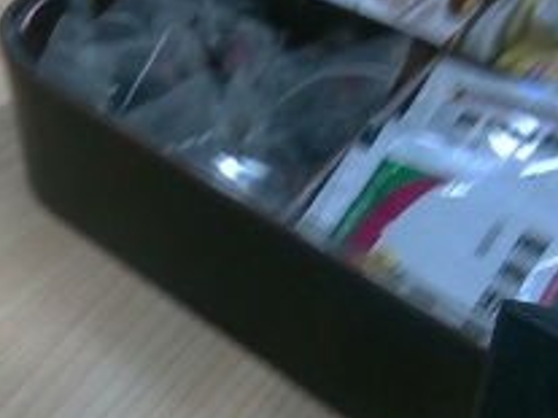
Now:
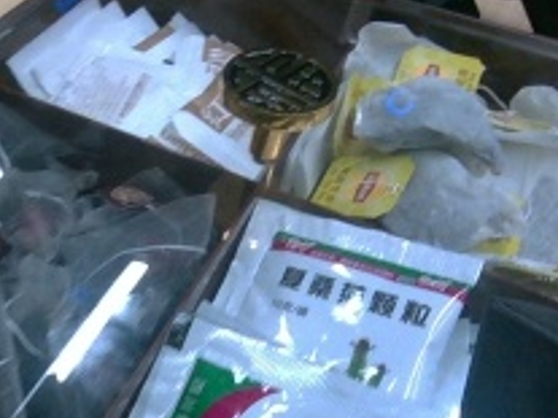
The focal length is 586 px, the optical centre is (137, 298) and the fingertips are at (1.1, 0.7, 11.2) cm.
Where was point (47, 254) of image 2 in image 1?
[248, 78]
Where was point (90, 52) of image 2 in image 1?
out of view
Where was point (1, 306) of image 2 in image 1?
[213, 103]
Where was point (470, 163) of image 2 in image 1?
out of view
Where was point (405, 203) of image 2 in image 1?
out of view
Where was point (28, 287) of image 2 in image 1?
[234, 95]
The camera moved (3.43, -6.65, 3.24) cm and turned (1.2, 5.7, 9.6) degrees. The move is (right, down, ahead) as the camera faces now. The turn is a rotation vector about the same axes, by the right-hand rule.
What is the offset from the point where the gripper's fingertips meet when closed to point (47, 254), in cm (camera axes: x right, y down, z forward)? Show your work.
Same point in image 1: (248, 78)
Lens distortion: small
Without the rotation = (248, 78) rotated by (-1.2, -5.7, -9.6) degrees = (152, 84)
Parallax in y = 84 − 254 = -170 px
Pixels from centre = 84 − 298 = -214 px
Depth = (focal length × move down − pixels from centre × move ahead) ÷ parallax = (586 × (-6.65) − (-214) × 3.24) ÷ (-170) = (-3896.9 − (-693.36)) ÷ (-170) = -3203.54 ÷ (-170) = 18.8 cm
Right of the camera = (x − centre x) × depth ÷ focal length = (47 − 137) × 18.8 ÷ 586 = -2.9 cm
Down from the camera = (y − centre y) × depth ÷ focal length = (254 − 298) × 18.8 ÷ 586 = -1.4 cm
From the fingertips = (right, down, depth) − fingertips = (-2.9, -1.4, 18.8) − (1.1, 0.7, 11.2) = (-4.0, -2.1, 7.6) cm
Between the fingers? no
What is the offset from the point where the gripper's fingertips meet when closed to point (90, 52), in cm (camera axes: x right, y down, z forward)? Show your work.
Same point in image 1: out of view, so can't triangulate
Depth ≈ 26.7 cm
Right of the camera = (x − centre x) × depth ÷ focal length = (90 − 137) × 26.7 ÷ 586 = -2.1 cm
Down from the camera = (y − centre y) × depth ÷ focal length = (52 − 298) × 26.7 ÷ 586 = -11.2 cm
From the fingertips = (right, down, depth) − fingertips = (-2.1, -11.2, 26.7) − (1.1, 0.7, 11.2) = (-3.2, -11.9, 15.5) cm
Between the fingers? no
